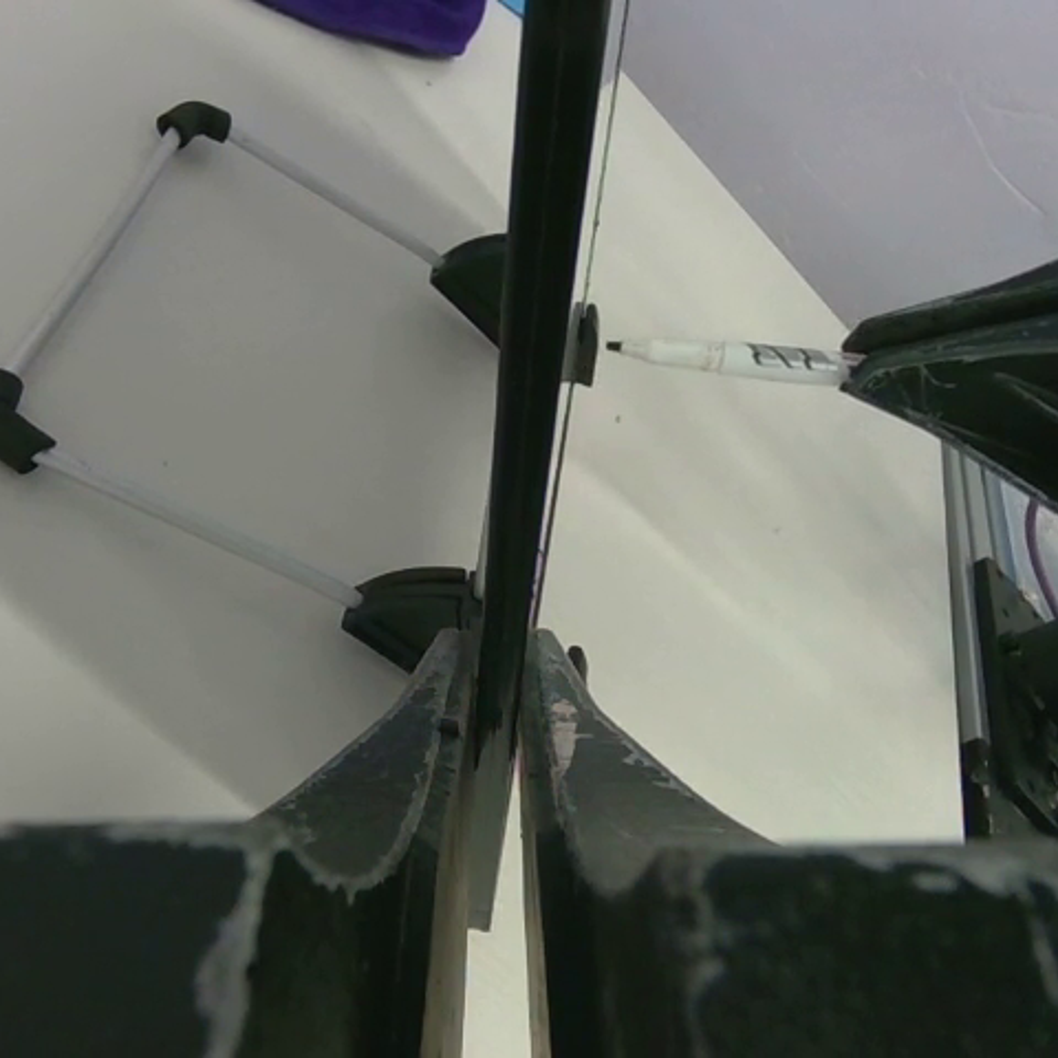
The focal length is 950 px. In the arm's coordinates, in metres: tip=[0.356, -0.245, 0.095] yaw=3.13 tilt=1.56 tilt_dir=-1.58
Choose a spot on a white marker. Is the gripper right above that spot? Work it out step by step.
White marker: at (794, 364)
Spot straight below the gripper: (241, 833)
Offset right in the picture ~ 0.105 m
Offset up in the picture ~ 0.135 m
Picture right, in the arm's axes = (cos(yaw), sin(yaw)) = (cos(3.13), sin(3.13)) = (-1.000, 0.012)
Picture up, in the arm's axes = (-sin(yaw), cos(yaw)) = (-0.012, -1.000)
Move = offset right * picture right + offset up * picture up = 0.105 * (-1.000, 0.012) + 0.135 * (-0.012, -1.000) = (-0.107, -0.134) m
Goal = tip + move = (0.356, -0.245) + (-0.107, -0.134) = (0.249, -0.379) m
Distance to move = sqrt((-0.107)**2 + (-0.134)**2) = 0.171 m
Lined up (within 0.02 m)? 0.171 >= 0.02, so no
